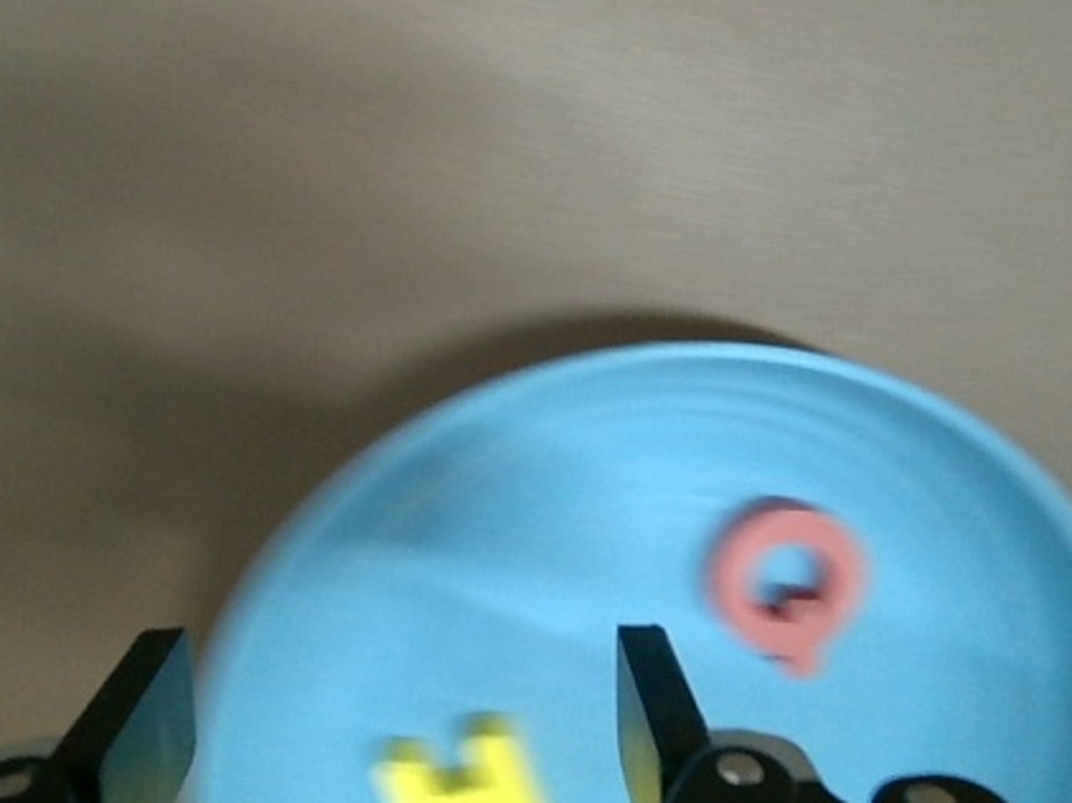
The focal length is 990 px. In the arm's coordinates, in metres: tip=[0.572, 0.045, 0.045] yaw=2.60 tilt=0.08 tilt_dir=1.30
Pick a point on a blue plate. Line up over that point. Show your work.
Blue plate: pixel (458, 575)
Spot straight below the gripper: (410, 547)
Offset right in the picture ≈ 0.010 m
Offset up in the picture ≈ -0.008 m
Picture right, in the arm's axes = (cos(yaw), sin(yaw)) = (cos(2.60), sin(2.60)) = (-0.857, 0.516)
Picture up, in the arm's axes = (-sin(yaw), cos(yaw)) = (-0.516, -0.857)
Move = offset right × picture right + offset up × picture up = 0.010 × (-0.857, 0.516) + (-0.008) × (-0.516, -0.857) = (-0.004, 0.012) m
Goal = tip + move = (0.572, 0.045) + (-0.004, 0.012) = (0.568, 0.057) m
Length of the move = √((-0.004)² + 0.012²) = 0.013 m
Lined up already (within 0.02 m)? 0.013 < 0.02, so yes
